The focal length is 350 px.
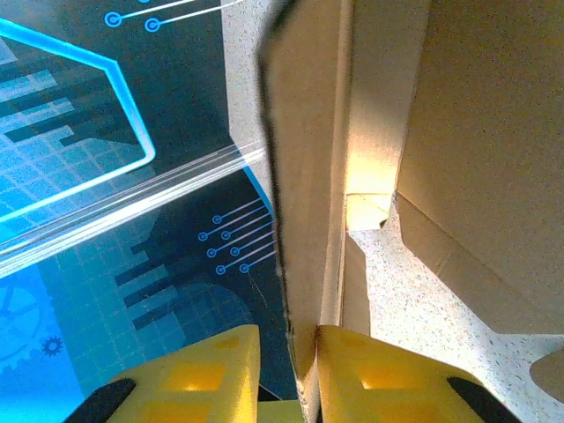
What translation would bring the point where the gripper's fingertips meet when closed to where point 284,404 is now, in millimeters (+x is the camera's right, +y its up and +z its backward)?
(-1, -59, -76)

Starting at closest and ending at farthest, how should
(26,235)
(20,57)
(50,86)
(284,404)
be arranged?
1. (284,404)
2. (20,57)
3. (50,86)
4. (26,235)

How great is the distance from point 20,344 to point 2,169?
29.2 centimetres

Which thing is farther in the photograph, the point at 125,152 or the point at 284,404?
the point at 125,152

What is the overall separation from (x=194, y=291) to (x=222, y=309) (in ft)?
0.199

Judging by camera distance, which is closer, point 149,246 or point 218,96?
point 218,96

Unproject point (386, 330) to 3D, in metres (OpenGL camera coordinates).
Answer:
(0.123, -0.139, -0.411)

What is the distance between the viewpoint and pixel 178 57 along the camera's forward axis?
17.71 inches

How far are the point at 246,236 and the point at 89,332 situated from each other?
1.023ft

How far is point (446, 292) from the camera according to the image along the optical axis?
27.1 cm

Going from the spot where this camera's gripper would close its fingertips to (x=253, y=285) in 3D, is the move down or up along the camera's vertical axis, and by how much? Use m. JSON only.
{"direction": "down", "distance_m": 0.095}

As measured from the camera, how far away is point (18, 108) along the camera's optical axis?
0.399 m

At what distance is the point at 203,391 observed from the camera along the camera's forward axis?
6.0cm

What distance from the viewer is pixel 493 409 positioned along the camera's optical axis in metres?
0.054

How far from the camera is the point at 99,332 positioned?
1.885 ft

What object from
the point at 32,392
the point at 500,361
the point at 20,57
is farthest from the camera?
the point at 32,392

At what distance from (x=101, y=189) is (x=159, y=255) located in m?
0.152

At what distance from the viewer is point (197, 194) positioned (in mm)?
689

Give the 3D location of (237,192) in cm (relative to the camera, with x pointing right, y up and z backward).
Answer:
(-9.3, 4.6, -70.0)

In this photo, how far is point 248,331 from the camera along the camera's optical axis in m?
0.084

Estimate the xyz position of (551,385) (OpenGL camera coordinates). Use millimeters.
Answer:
(166, -106, -212)

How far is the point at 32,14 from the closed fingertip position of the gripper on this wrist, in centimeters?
40.6

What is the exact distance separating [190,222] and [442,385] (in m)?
0.639

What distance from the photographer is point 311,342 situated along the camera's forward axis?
8.5cm

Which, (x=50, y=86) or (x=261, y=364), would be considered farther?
(x=261, y=364)

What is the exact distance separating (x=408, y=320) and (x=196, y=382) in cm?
32.0

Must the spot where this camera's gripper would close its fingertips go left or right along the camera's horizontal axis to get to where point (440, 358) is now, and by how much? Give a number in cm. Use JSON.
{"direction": "right", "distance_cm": 14.9}
